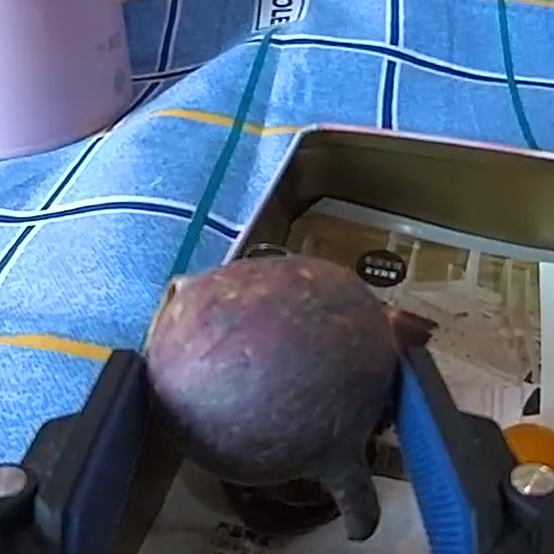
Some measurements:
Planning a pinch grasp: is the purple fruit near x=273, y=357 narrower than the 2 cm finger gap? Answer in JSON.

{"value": false}

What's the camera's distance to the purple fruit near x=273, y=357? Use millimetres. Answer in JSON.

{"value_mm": 100}

